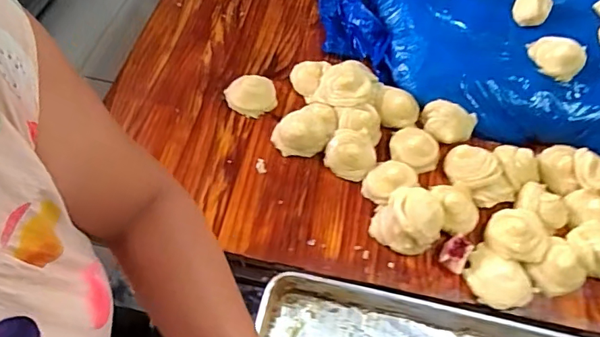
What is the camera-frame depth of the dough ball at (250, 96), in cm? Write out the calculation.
Opposite edges: (224, 96), (277, 96)
True span across the line of sight ≈ 8.9 cm
Apparent span = 277 - 224 = 53 px
Focal length ≈ 460 px
Distance from the camera = focal length · true span / apparent span = 460 · 8.9 / 53 = 77.2 cm
